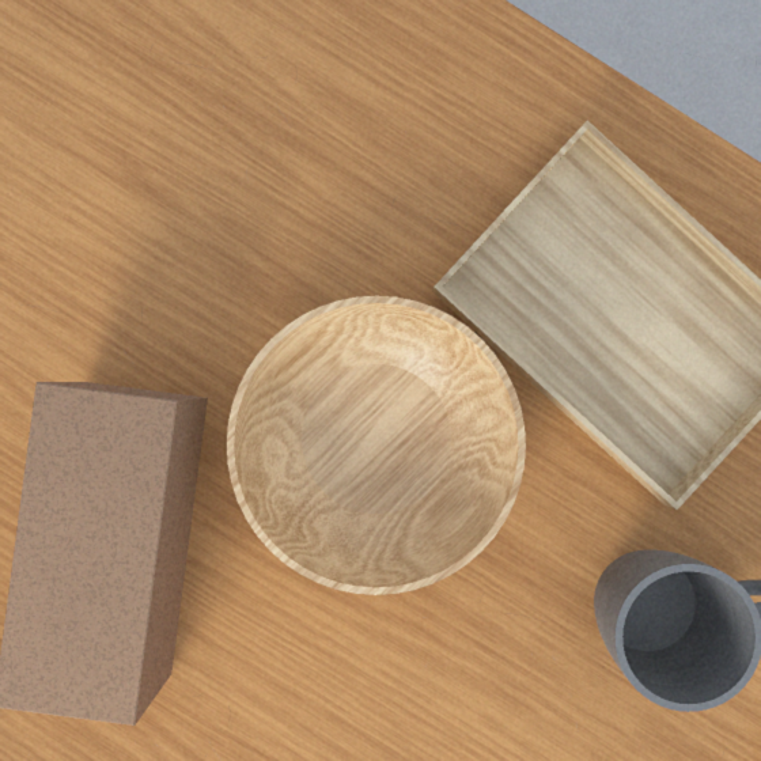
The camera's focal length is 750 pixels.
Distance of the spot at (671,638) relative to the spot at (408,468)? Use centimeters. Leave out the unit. 20.5
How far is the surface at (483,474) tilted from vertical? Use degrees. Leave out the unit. 42
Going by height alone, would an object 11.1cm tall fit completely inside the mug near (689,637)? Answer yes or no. No.
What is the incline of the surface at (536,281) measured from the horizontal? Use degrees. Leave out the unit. 0
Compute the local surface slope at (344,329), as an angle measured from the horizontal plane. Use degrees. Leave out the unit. 52
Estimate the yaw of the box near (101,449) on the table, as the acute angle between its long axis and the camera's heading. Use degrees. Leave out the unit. 6
